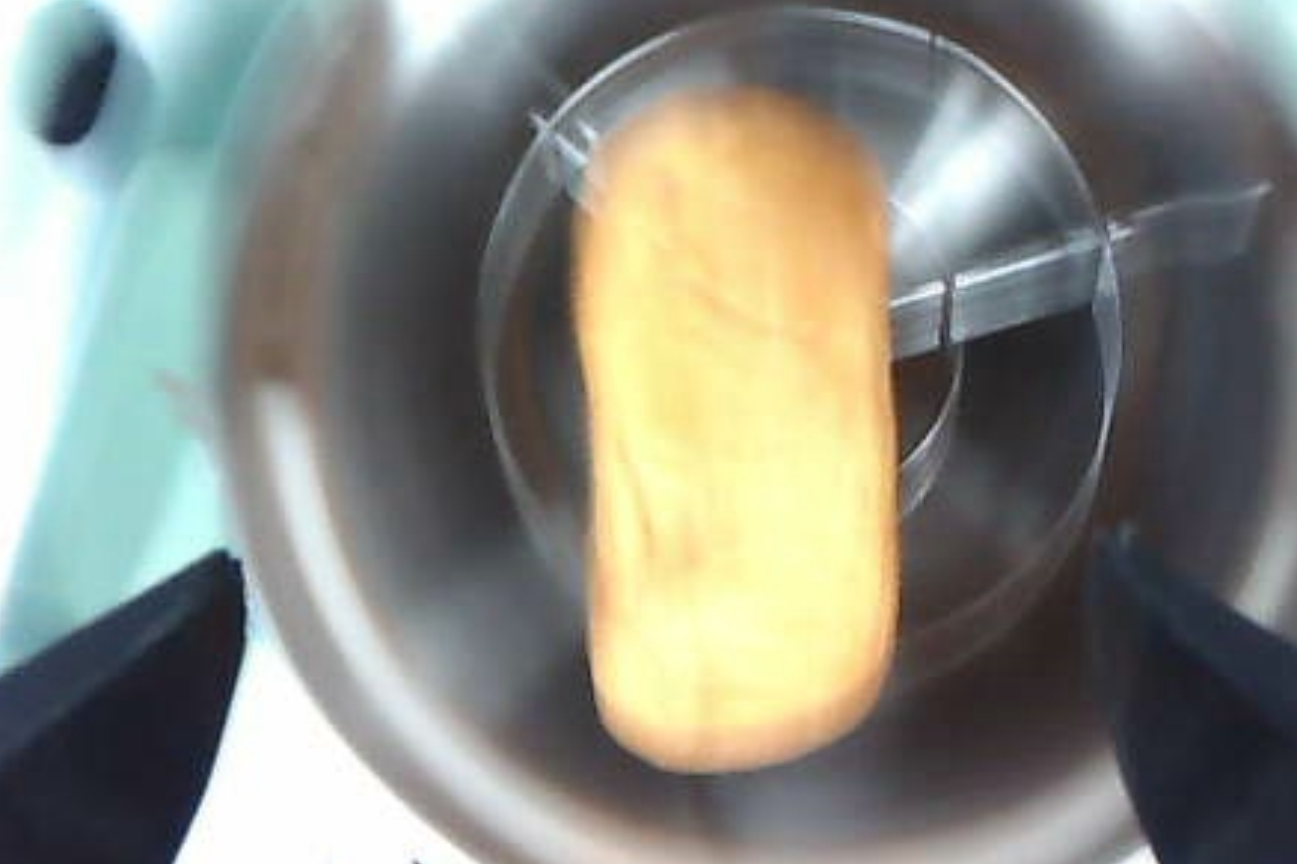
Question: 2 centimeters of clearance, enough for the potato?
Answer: no

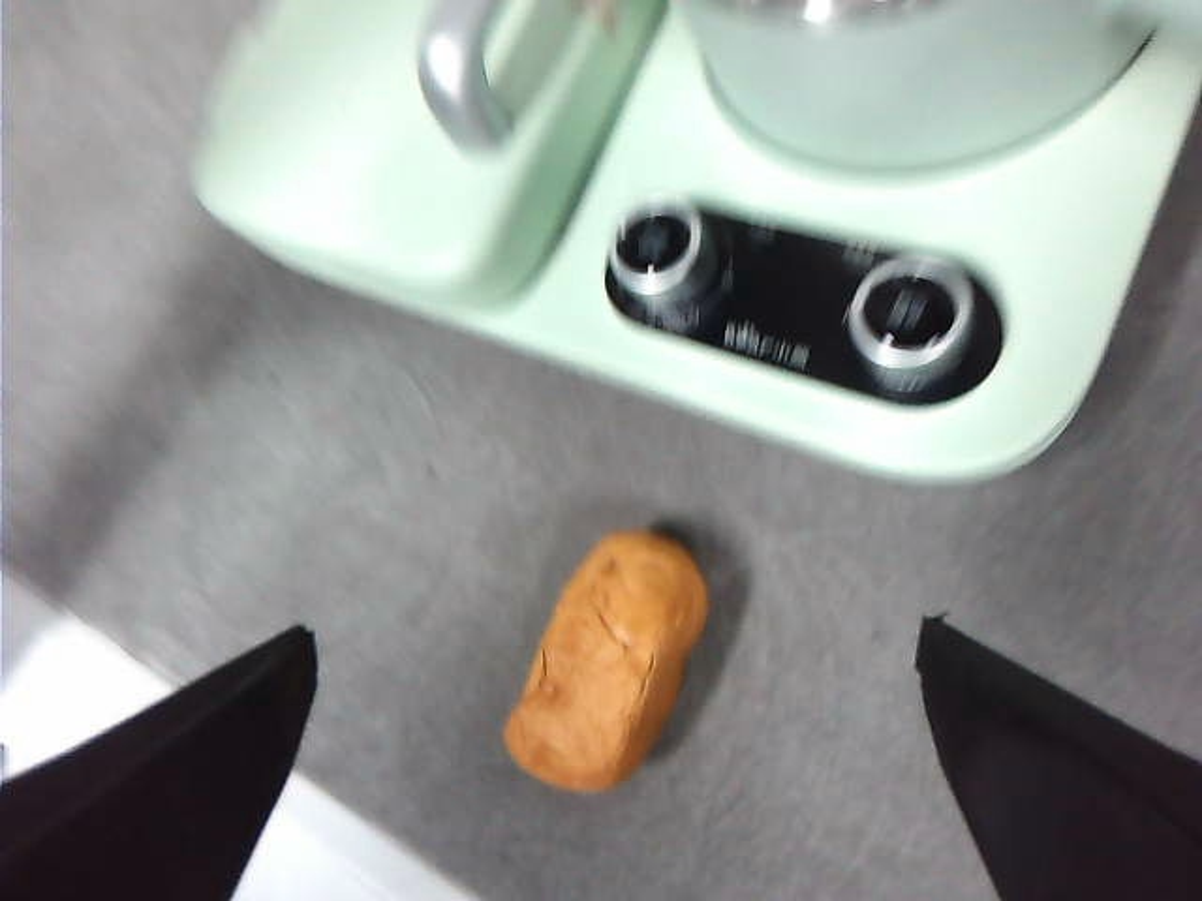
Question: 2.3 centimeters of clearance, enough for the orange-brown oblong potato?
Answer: no

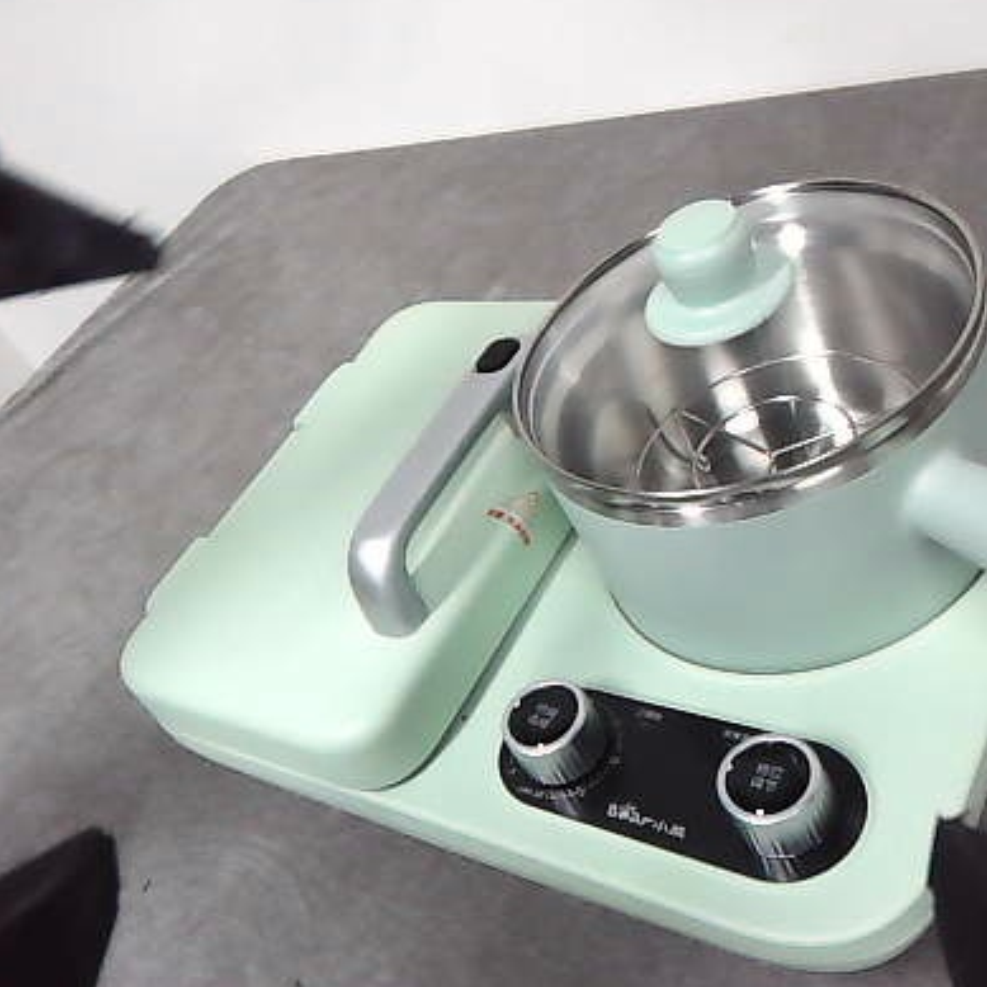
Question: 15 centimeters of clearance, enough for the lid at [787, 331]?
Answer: yes

